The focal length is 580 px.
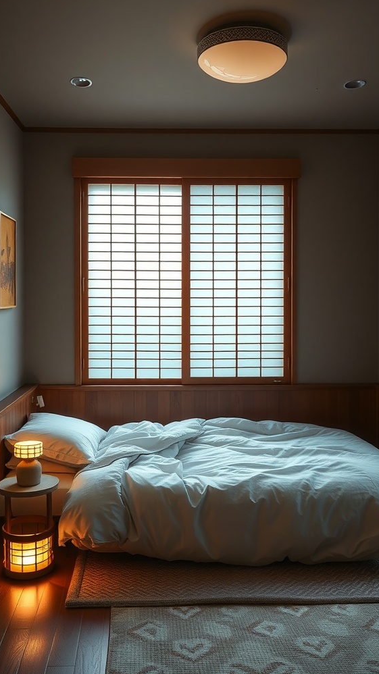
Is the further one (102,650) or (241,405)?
(241,405)

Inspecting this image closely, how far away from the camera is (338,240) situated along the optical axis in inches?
173

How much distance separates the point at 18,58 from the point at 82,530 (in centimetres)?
243

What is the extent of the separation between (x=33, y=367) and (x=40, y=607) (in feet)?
7.13

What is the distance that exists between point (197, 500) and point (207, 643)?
73cm

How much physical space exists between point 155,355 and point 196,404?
1.57 ft

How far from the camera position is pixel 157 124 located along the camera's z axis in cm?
419

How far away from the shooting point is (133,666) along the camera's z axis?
2028mm

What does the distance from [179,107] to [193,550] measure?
273cm

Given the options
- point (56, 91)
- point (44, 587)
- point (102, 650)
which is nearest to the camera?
point (102, 650)

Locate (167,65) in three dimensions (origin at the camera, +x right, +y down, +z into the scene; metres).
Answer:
(-0.12, -1.47, 3.16)

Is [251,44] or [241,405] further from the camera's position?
[241,405]

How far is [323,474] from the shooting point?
10.0ft

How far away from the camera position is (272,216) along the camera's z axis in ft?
14.4

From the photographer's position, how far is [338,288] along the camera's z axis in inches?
174

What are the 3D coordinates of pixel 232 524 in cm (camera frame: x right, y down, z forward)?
(20, 89, 277)

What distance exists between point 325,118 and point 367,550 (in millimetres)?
2865

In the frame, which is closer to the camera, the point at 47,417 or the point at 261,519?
the point at 261,519

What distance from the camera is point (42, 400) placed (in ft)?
13.9

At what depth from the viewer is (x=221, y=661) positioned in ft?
6.76

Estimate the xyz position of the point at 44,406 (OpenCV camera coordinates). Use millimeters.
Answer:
(-1059, 505, 4256)

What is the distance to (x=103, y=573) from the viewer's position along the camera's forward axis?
2.72m

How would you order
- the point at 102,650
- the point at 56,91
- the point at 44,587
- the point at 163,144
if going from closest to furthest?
the point at 102,650, the point at 44,587, the point at 56,91, the point at 163,144
